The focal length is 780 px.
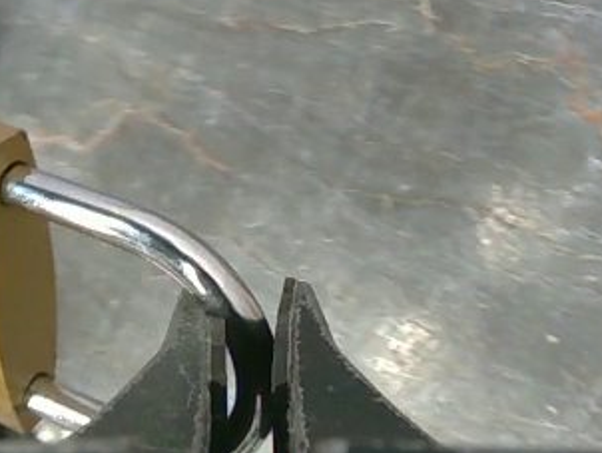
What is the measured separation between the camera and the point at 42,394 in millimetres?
156

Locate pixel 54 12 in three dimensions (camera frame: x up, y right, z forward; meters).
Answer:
(0.128, -0.148, 0.455)

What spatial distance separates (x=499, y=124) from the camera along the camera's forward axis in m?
0.321

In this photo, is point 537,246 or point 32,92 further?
point 32,92

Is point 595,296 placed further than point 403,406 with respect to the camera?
No

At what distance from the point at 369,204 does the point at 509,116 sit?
70 mm

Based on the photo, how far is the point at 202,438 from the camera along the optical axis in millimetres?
79

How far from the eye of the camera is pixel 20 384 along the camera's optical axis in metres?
0.153

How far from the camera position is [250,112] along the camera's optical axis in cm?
38.0

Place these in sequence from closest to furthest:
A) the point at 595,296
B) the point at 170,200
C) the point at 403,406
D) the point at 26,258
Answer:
the point at 26,258, the point at 595,296, the point at 403,406, the point at 170,200

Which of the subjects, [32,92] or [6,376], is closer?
[6,376]

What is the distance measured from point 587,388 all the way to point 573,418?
0.012 meters

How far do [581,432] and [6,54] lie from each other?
38.2 cm

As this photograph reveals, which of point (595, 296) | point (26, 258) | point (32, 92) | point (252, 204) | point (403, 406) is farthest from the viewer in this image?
point (32, 92)

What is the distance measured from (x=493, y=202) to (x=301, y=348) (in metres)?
0.227

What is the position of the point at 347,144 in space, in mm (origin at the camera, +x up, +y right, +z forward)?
(37, 21, 353)

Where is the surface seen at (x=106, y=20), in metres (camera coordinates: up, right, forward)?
(0.117, -0.110, 0.433)

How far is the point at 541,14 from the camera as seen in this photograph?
31.8 cm

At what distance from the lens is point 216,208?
1.257ft

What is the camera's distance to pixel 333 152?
0.356 meters

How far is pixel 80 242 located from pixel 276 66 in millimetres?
146

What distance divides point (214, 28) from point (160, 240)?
291 millimetres

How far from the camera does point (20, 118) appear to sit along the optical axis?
45.7cm
